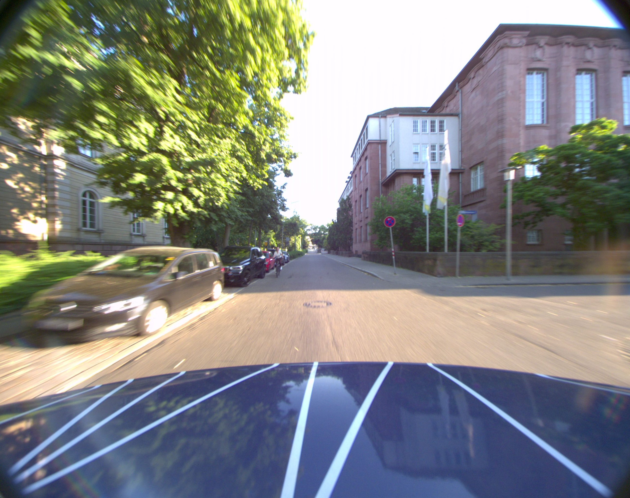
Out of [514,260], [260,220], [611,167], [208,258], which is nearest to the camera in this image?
[208,258]

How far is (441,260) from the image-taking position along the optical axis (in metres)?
10.9

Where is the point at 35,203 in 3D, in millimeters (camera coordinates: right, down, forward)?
(-19562, -3355, 15395)

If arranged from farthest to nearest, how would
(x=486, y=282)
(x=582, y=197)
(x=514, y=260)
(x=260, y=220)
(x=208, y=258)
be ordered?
(x=260, y=220)
(x=582, y=197)
(x=514, y=260)
(x=486, y=282)
(x=208, y=258)

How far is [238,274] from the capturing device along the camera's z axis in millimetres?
8992

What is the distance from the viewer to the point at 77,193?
17.7 metres

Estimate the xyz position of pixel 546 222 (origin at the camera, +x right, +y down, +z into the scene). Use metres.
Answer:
(18.88, -2.37, 18.12)

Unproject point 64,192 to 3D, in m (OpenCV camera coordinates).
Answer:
(-18.96, -4.44, 16.67)

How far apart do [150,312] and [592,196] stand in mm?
20518

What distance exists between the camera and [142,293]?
4077 mm

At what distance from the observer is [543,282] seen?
9854 mm

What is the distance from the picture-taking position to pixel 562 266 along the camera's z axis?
36.4ft

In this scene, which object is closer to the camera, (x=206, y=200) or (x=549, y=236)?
(x=206, y=200)

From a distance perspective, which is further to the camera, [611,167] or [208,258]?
[611,167]

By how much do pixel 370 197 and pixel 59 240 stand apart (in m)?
28.4

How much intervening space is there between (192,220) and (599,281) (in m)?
19.2

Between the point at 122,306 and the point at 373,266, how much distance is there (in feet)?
56.3

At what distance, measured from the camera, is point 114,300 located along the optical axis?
376cm

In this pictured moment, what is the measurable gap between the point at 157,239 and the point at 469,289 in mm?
31488

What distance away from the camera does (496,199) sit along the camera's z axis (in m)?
18.5

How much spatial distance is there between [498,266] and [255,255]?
12.2 m

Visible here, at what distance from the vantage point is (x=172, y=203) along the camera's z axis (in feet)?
30.2

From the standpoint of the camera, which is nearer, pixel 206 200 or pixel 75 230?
pixel 206 200
